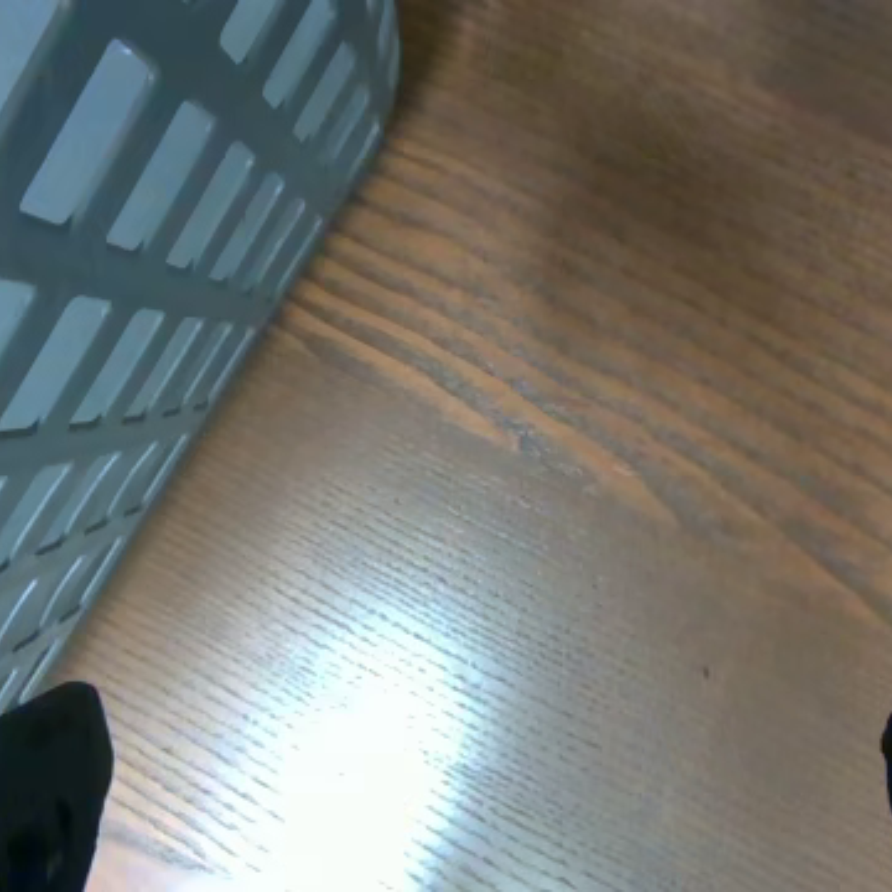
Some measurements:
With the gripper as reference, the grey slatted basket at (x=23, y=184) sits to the left.
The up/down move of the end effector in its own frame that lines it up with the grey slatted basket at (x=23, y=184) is 5.6 cm up.
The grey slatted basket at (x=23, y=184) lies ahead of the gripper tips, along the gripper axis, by 4.9 cm.
